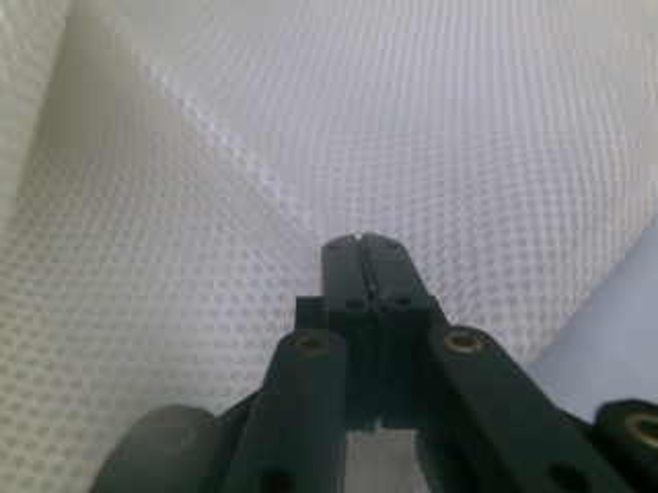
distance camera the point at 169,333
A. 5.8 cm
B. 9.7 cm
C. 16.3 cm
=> B
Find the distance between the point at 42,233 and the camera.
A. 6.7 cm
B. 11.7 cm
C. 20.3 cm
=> B
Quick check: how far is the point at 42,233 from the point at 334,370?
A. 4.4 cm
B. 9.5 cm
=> B
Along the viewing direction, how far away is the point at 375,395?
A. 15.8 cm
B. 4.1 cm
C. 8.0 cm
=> C
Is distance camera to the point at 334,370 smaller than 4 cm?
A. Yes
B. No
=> B
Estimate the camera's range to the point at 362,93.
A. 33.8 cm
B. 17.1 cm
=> B
